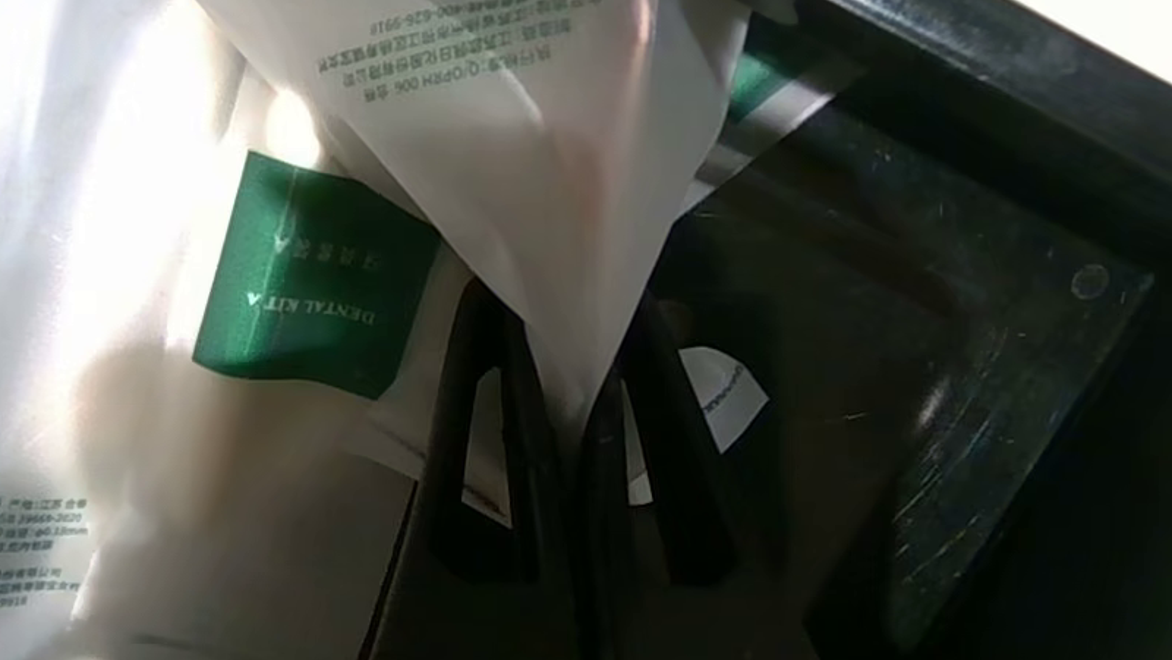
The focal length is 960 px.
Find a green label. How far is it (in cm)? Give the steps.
Position in the image: (327, 257)
Opposite edges: (293, 378), (348, 179)
Apparent span = sqrt((348 - 293)^2 + (378 - 179)^2) = 206 px
Real span ≈ 2.8 cm
Depth = focal length * real span / apparent span = 960 * 2.8 / 206 = 13.0 cm
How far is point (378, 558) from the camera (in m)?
0.140
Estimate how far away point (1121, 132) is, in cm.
7.9
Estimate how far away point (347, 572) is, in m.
0.140
